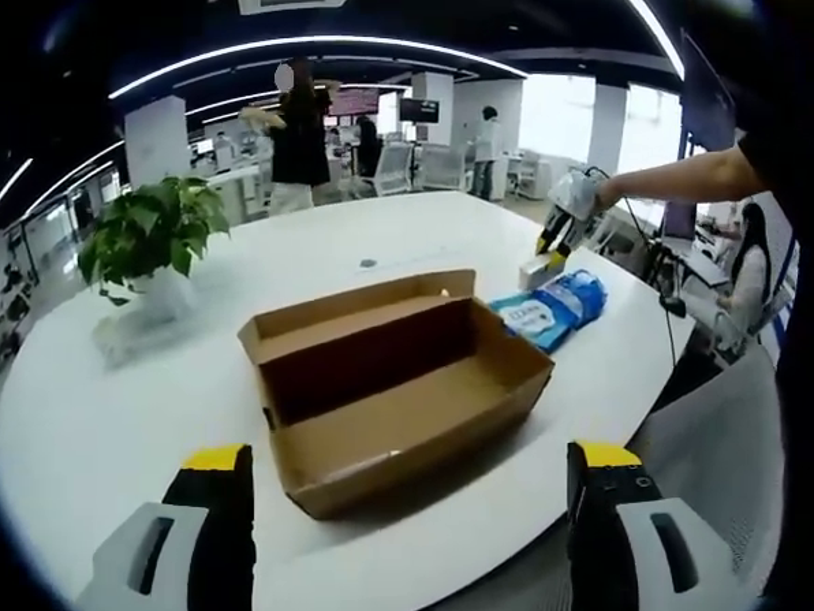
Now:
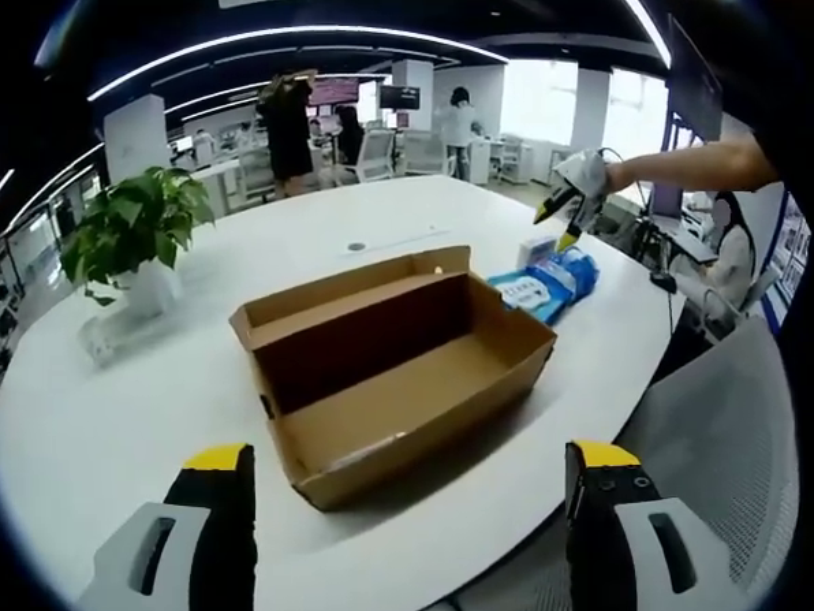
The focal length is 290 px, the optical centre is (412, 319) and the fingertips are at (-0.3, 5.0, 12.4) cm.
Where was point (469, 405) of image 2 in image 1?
[465, 427]
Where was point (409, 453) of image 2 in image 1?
[399, 471]
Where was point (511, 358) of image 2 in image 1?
[510, 383]
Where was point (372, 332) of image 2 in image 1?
[375, 352]
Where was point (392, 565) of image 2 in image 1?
[380, 573]
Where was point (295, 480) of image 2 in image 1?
[290, 489]
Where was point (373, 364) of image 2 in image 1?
[376, 381]
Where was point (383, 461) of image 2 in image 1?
[375, 476]
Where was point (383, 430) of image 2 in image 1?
[379, 447]
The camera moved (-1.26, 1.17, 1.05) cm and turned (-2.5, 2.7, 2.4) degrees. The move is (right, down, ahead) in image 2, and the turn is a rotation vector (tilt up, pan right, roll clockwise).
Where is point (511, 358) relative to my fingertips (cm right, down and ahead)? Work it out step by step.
Match in image 1: (510, 383)
Lens distortion: too large to triangulate
Depth ≈ 35.9 cm
Right of the camera ≈ 12.8 cm
Down from the camera ≈ 5.1 cm
From the fingertips = (right, down, depth) − fingertips = (12.8, 5.1, 35.9) − (-0.3, 5.0, 12.4) = (13.1, 0.1, 23.5) cm
Between the fingers? no
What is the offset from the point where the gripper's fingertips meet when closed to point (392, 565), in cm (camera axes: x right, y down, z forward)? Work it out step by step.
Match in image 1: (380, 573)
Lens distortion: too large to triangulate
Depth ≈ 18.6 cm
Right of the camera ≈ -1.8 cm
Down from the camera ≈ 21.6 cm
From the fingertips = (right, down, depth) − fingertips = (-1.8, 21.6, 18.6) − (-0.3, 5.0, 12.4) = (-1.5, 16.6, 6.2) cm
Between the fingers? no
